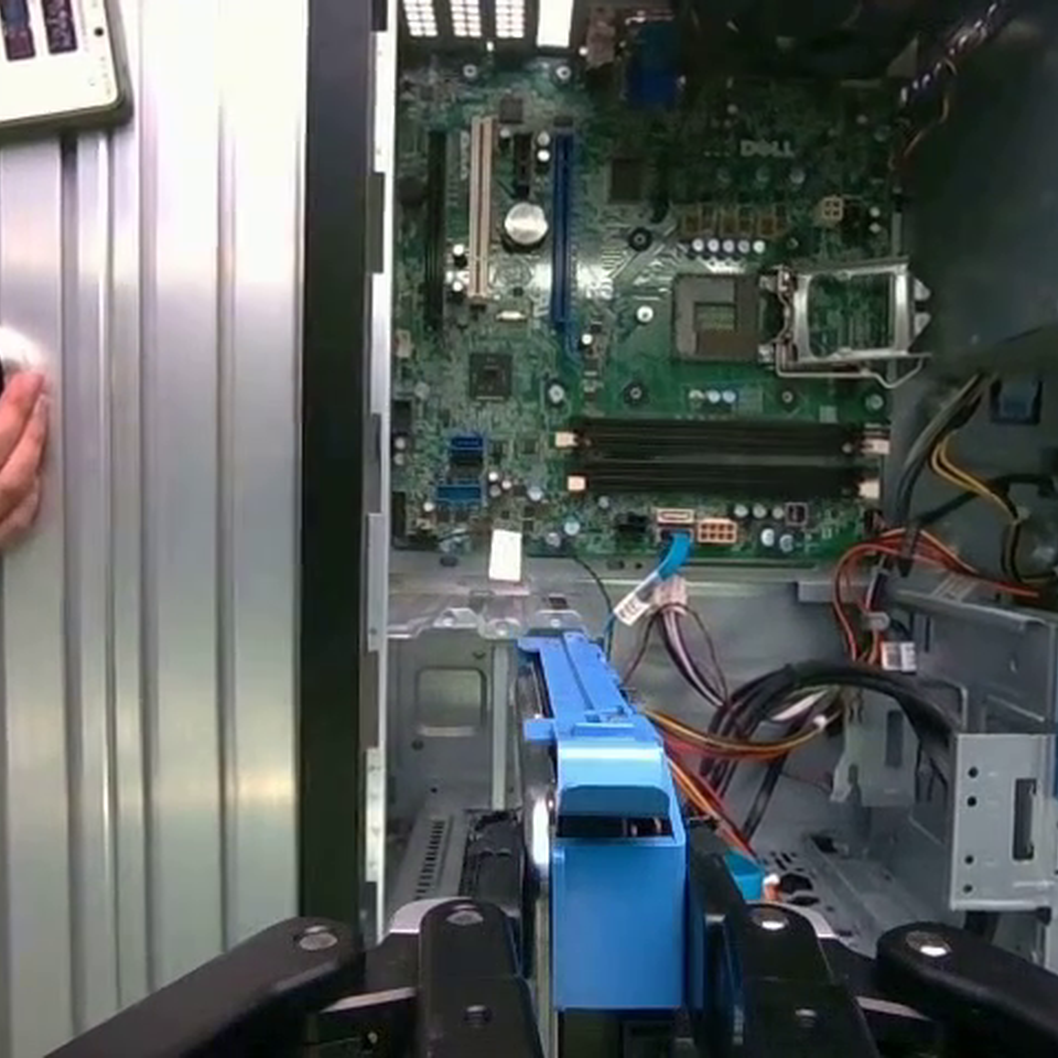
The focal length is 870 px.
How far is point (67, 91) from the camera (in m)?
0.42
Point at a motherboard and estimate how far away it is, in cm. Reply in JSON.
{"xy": [598, 225], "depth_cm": 42.7}
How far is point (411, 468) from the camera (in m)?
0.43
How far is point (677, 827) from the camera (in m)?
0.14
